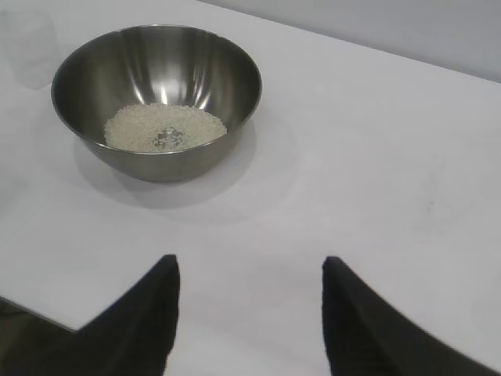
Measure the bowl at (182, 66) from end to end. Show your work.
True size ≈ 20.4 cm
Edges: (75, 51), (237, 140)
Size in the image = √((237 - 75)² + (140 - 51)²) = 185 px
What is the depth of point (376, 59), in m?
0.629
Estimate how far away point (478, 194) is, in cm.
46.2
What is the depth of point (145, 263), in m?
0.374
